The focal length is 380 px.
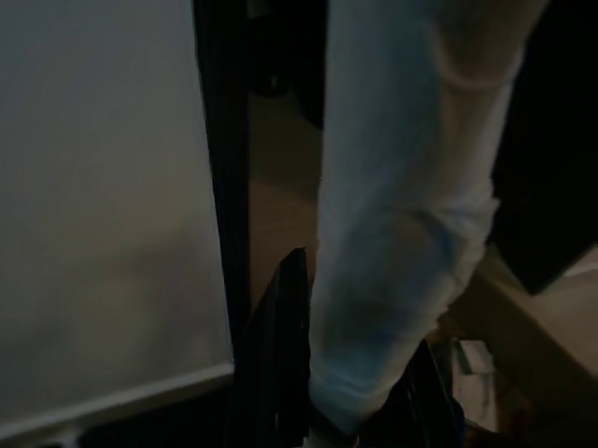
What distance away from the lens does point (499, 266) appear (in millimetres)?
1035

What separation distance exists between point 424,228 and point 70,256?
0.417 meters

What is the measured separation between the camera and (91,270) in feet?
1.351

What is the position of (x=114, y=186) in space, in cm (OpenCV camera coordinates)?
(-17.1, -3.4, 34.7)

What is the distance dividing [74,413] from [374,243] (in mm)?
798

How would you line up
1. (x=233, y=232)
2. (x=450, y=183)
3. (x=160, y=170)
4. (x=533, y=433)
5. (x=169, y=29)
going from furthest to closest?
(x=533, y=433) > (x=233, y=232) > (x=160, y=170) > (x=169, y=29) > (x=450, y=183)

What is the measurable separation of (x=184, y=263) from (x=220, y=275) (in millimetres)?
60

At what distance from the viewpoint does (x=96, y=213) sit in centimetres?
36.2

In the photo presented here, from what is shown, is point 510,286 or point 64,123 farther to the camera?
point 510,286

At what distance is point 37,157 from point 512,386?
0.969 meters

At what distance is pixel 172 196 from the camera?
0.381 m

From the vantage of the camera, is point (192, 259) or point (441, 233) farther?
point (192, 259)

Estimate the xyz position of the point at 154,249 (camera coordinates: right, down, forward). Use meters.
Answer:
(-0.165, 0.030, 0.426)

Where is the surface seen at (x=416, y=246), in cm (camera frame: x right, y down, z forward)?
(1.8, 0.4, 6.0)

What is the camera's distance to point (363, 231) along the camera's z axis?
0.204 feet

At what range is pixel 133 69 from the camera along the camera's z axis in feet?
0.910

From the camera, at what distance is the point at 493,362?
0.858m

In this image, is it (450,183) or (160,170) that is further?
(160,170)

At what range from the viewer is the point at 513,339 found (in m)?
0.815

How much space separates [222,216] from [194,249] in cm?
6.1

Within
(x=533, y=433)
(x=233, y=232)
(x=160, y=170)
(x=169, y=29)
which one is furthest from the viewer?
(x=533, y=433)

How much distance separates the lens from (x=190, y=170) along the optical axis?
0.365 m

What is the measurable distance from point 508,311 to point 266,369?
0.880 metres
